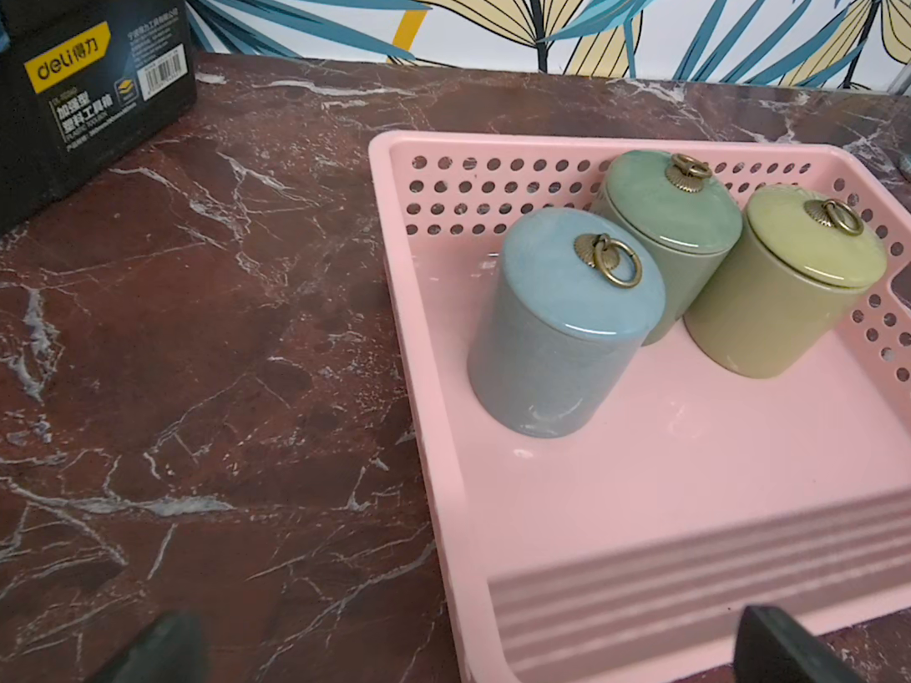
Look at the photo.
After exchanging the two side halves of this picture, would the left half contain the part of the pink basket at (x=840, y=491)?
Yes
Suppose the robot wants the pink basket at (x=840, y=491) dead centre in its view. Should it rotate the camera left or right?
Right
